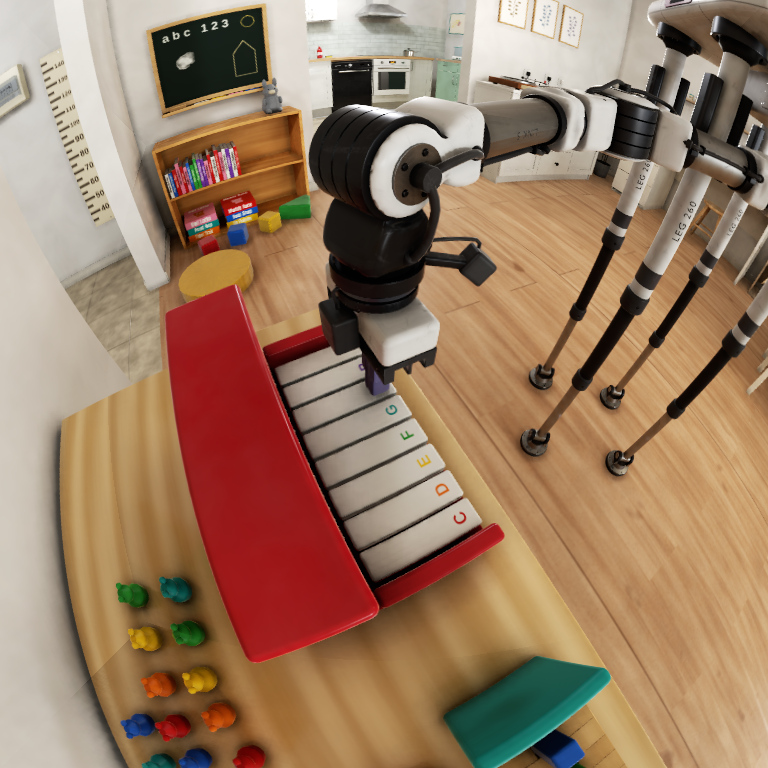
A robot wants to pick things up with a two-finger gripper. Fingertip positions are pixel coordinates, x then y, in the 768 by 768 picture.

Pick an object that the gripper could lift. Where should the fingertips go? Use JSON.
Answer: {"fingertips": [[142, 661], [148, 612]]}

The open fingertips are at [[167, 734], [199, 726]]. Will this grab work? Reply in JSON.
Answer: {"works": true}

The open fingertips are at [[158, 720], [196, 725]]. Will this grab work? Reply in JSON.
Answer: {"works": true}

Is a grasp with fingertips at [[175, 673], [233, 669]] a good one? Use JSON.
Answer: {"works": true}

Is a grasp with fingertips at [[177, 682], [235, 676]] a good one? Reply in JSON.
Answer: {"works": true}

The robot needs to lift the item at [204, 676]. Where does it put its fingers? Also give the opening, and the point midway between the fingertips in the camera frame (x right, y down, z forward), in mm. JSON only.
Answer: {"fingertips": [[177, 674], [233, 681]], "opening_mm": 62, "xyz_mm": [-169, 278, 219]}

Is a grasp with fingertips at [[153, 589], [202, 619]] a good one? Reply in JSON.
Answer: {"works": false, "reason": "blocked"}

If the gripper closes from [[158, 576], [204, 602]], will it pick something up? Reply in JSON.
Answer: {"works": true}

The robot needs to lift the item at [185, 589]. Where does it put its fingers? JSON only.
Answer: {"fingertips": [[156, 579], [206, 602]]}

